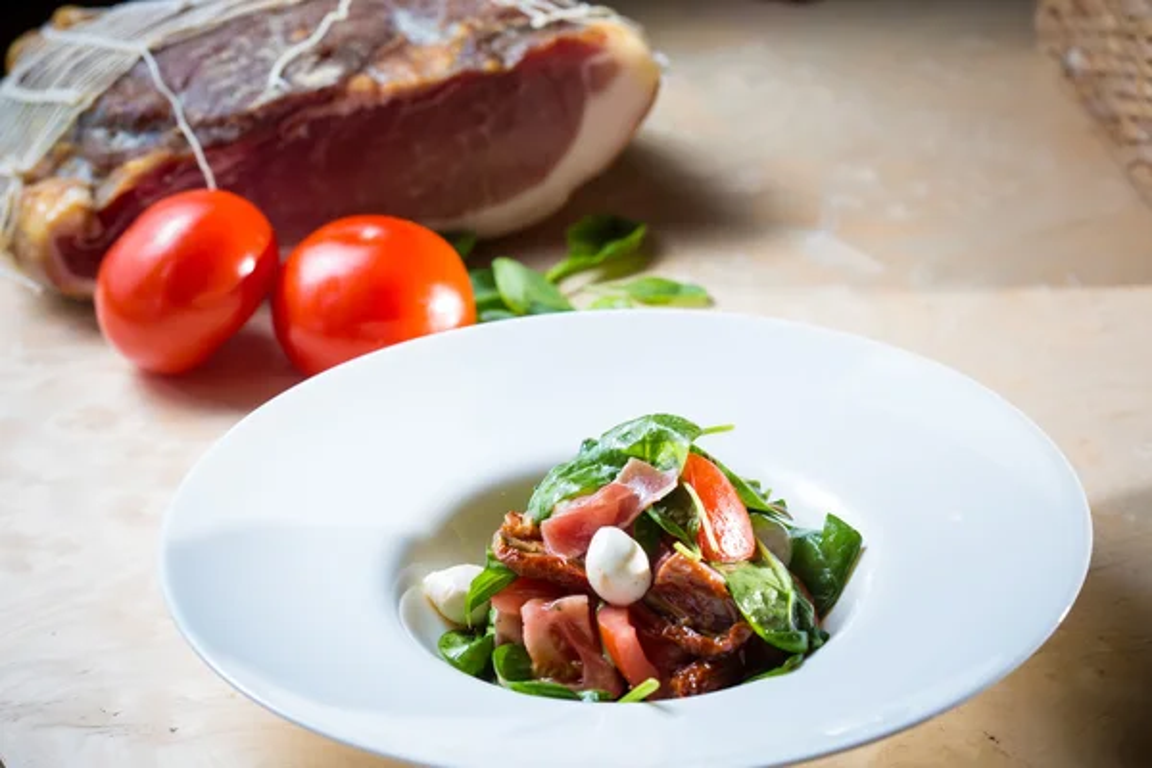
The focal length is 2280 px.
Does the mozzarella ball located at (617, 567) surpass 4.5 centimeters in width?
No.
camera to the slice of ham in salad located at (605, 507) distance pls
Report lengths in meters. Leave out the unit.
0.700
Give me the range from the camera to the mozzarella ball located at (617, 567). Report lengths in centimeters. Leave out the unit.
68.0
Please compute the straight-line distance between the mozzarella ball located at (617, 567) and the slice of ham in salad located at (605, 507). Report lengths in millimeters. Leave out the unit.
27
